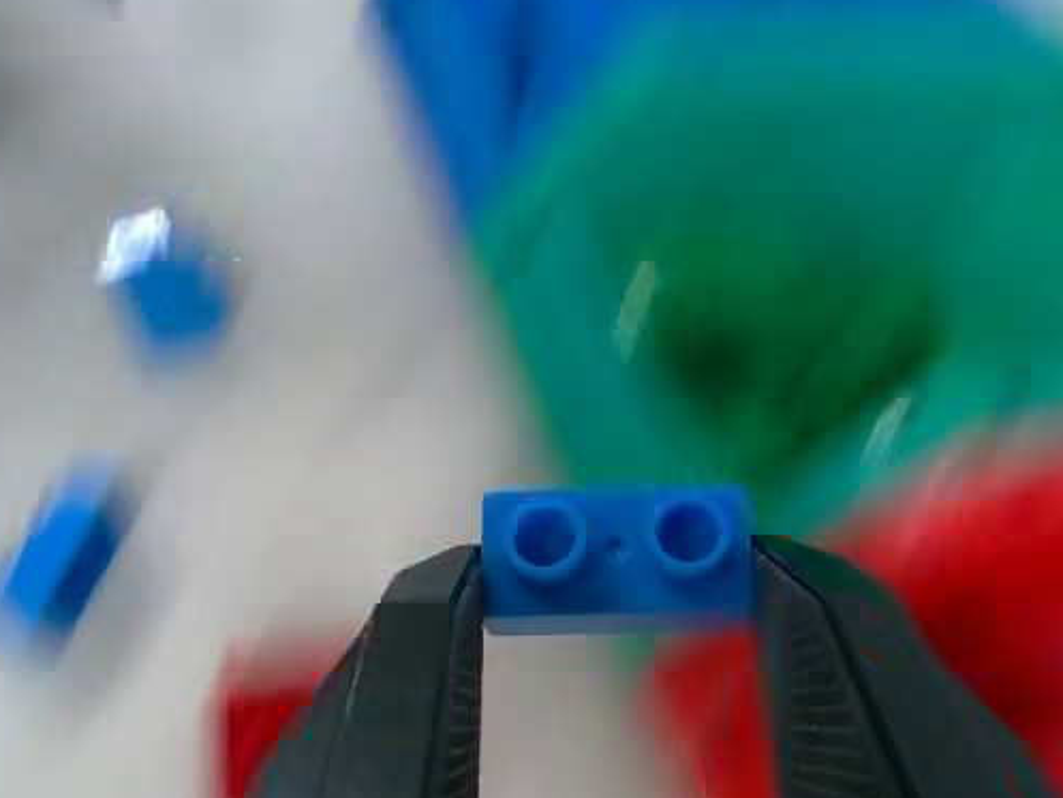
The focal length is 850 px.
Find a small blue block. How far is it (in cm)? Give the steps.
Position in the image: (574, 559)
Endpoints: (615, 491), (617, 632)
Span in pixels = √((617 − 615)² + (632 − 491)²) = 141 px
Actual span ≈ 1.7 cm
Distance from the camera = focal length × actual span / span in pixels = 850 × 1.7 / 141 = 10.2 cm
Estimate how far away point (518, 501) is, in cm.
10.0
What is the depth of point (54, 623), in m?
0.175
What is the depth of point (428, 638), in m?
0.074
